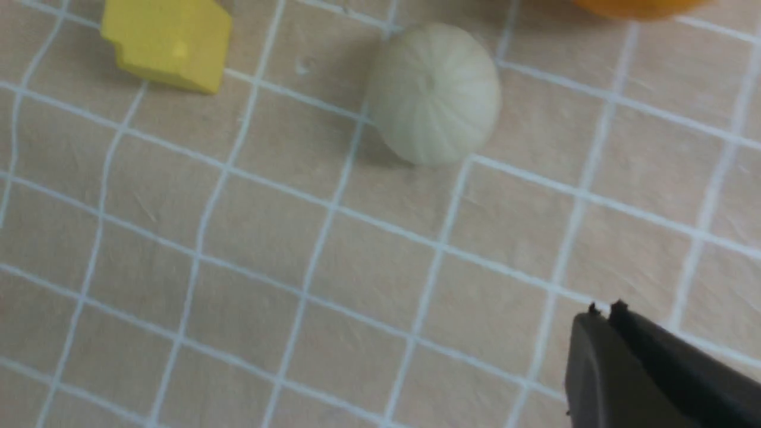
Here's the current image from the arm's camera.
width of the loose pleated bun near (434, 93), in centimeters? 4.8 cm
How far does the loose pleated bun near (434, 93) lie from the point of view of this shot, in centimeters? 18.4 cm
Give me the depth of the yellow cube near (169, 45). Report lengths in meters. 0.201 m
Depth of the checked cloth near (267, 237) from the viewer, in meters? 0.225 m
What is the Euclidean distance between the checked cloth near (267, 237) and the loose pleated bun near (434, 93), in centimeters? 9.3 cm
